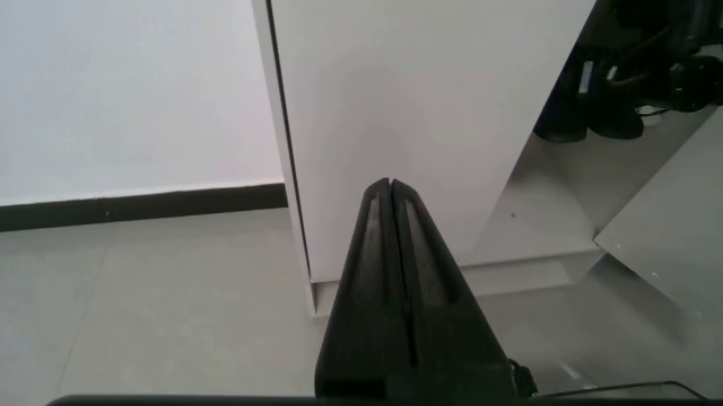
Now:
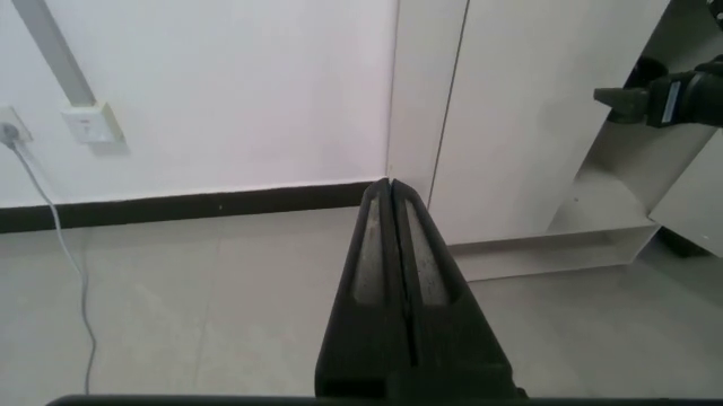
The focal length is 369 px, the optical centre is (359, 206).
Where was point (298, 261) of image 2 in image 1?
[189, 277]
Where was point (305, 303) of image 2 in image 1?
[186, 332]
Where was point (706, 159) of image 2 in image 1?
[662, 183]
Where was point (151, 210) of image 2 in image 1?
[22, 216]
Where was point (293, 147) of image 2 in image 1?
[172, 147]
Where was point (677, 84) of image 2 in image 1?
moved
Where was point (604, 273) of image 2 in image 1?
[546, 297]
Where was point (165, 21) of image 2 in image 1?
out of view
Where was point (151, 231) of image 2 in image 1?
[29, 239]
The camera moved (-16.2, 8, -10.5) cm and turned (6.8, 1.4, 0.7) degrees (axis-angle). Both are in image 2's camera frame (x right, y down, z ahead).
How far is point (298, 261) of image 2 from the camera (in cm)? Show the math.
Same point in image 1: (189, 277)
Lens distortion: small
Corrected for the turn = (189, 277) rotated by (-6.8, -1.4, -0.7) degrees = (174, 327)
Shift in x = 174 − 298 = -124 px
Pixels from centre = 174 − 359 = -185 px
Depth = (focal length × move right − pixels from centre × move ahead) ÷ shift = (369 × (-16.2) − (-185) × (-10.5)) ÷ (-124) = (-5977.8 − 1942.5) ÷ (-124) = -7920.3 ÷ (-124) = 63.9 cm
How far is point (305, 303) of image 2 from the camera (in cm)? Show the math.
Same point in image 1: (186, 332)
Lens distortion: small
Corrected for the turn = (186, 332) rotated by (-6.8, -1.4, -0.7) degrees = (168, 387)
Shift in x = 168 − 305 = -137 px
Pixels from centre = 168 − 359 = -191 px
Depth = (focal length × move right − pixels from centre × move ahead) ÷ shift = (369 × (-16.2) − (-191) × (-10.5)) ÷ (-137) = (-5977.8 − 2005.5) ÷ (-137) = -7983.3 ÷ (-137) = 58.3 cm
